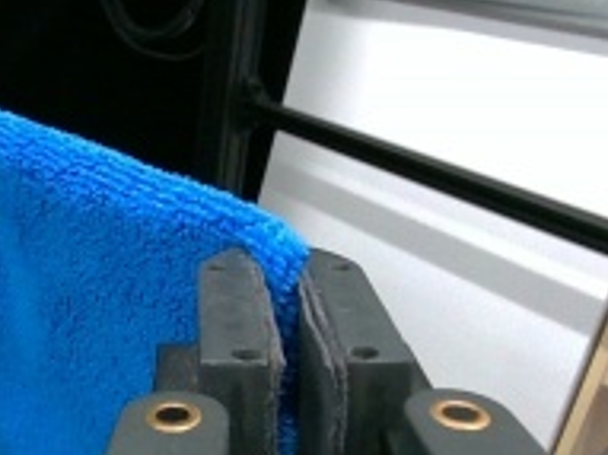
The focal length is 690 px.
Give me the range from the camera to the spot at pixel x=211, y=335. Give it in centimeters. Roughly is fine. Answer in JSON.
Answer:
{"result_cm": 8}
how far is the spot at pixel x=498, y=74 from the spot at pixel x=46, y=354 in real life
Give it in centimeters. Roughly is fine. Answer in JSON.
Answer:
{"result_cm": 125}
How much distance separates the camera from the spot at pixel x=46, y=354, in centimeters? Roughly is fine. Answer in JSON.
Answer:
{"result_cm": 17}
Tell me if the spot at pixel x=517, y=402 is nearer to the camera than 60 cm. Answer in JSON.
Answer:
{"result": false}
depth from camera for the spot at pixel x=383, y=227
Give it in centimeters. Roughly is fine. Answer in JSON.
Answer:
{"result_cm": 154}
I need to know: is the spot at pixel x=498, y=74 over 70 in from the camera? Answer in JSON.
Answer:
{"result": false}
